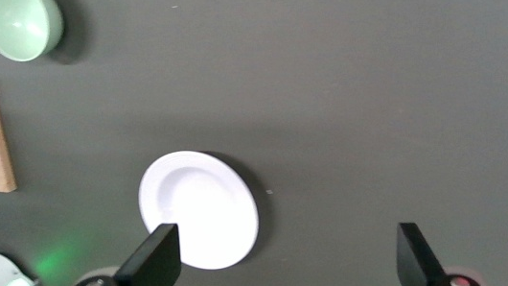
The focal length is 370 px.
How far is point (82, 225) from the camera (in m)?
0.761
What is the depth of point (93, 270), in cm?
78.8
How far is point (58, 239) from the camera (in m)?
0.791
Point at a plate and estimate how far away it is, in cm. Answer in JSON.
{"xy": [199, 209], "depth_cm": 65.7}
